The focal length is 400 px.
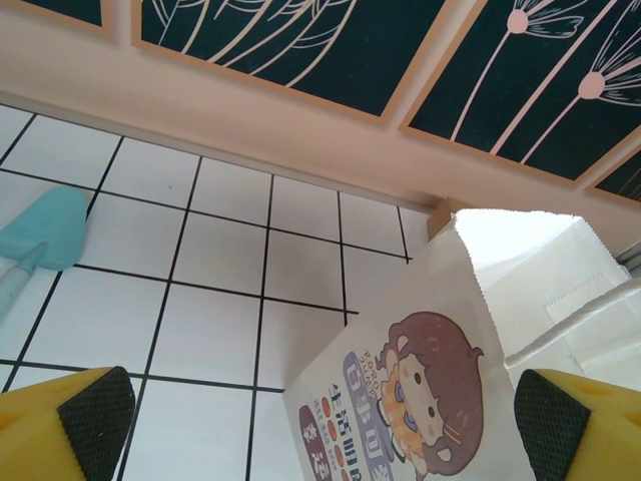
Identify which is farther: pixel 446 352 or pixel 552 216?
pixel 552 216

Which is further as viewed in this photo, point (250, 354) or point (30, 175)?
point (30, 175)

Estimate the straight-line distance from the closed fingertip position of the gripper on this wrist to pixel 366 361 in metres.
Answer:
0.160

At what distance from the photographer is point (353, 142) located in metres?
0.570

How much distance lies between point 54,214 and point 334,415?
0.333 m

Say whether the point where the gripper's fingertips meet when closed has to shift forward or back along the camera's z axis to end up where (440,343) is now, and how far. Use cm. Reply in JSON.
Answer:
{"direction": "forward", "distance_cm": 8.8}

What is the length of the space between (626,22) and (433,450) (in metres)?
0.523

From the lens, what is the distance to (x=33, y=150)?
17.61 inches

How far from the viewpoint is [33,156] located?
0.443 m

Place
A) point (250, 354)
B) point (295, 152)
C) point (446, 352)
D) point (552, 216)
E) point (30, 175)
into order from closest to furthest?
point (446, 352) → point (552, 216) → point (250, 354) → point (30, 175) → point (295, 152)

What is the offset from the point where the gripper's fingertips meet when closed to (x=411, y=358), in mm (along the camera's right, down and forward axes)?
(46, 25, 109)

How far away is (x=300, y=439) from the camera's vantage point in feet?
1.152

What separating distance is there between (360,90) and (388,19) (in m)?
0.090

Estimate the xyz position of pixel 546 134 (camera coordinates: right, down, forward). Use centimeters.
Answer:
(32.7, -15.5, 56.4)

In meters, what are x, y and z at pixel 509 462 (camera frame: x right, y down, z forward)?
(0.071, 0.082, 0.147)

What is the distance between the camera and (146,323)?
1.247 feet

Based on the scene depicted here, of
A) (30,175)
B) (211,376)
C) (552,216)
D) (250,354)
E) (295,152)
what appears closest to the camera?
(552,216)

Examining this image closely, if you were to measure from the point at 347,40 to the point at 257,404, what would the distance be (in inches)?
15.99

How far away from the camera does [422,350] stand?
19.4cm

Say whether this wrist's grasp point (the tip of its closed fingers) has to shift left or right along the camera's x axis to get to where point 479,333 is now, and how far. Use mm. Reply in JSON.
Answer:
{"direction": "right", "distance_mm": 64}

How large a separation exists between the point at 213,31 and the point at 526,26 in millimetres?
356

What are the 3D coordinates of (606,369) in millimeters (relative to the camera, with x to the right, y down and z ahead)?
(165, 73, 225)

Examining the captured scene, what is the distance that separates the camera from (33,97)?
49.8 cm

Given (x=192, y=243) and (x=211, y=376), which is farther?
(x=192, y=243)

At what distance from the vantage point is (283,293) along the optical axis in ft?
1.489

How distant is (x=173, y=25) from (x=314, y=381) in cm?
40.9

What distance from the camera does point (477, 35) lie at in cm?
45.4
